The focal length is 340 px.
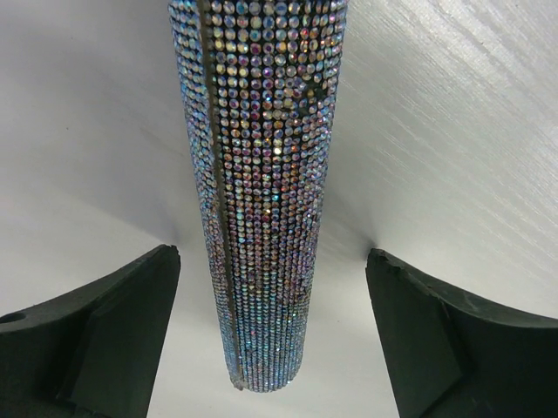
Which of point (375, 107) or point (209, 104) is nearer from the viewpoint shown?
point (209, 104)

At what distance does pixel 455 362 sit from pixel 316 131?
6.0cm

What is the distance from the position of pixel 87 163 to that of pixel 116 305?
68 mm

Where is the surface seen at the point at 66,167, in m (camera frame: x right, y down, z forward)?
(-0.083, -0.017, 0.133)

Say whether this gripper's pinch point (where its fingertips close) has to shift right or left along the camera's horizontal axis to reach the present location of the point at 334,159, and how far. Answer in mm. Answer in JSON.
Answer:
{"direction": "right", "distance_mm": 23}

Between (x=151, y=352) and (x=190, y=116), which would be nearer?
(x=190, y=116)

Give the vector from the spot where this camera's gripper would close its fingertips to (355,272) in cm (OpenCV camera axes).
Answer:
(3.9, 1.0, 1.0)

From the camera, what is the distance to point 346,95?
0.11 m

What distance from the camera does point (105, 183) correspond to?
136 mm

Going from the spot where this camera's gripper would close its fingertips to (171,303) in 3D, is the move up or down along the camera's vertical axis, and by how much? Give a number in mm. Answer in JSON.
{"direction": "down", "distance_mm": 19}

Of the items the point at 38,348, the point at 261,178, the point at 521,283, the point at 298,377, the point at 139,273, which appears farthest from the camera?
the point at 298,377

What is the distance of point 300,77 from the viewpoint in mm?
69

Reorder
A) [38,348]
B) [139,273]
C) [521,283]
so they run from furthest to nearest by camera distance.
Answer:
[521,283] → [139,273] → [38,348]

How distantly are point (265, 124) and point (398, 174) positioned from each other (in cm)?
7.1

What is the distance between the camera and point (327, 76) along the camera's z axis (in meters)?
0.07

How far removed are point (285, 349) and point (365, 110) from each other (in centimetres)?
9.4

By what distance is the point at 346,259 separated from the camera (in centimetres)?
15.5

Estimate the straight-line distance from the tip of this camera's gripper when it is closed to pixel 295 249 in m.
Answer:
0.05

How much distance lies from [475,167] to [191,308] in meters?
0.15

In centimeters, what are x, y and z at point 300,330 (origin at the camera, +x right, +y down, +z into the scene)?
(0.8, 4.7, 13.5)

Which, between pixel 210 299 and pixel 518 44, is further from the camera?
pixel 210 299

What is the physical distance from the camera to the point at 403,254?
0.15 meters

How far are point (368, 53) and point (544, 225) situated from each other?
103mm

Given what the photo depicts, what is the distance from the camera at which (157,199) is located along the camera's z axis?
0.14 meters

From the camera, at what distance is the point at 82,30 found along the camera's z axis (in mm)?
101

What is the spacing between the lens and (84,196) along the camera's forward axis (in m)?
0.14

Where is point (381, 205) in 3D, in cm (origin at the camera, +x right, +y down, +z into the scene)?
(4.0, -0.2, 13.5)
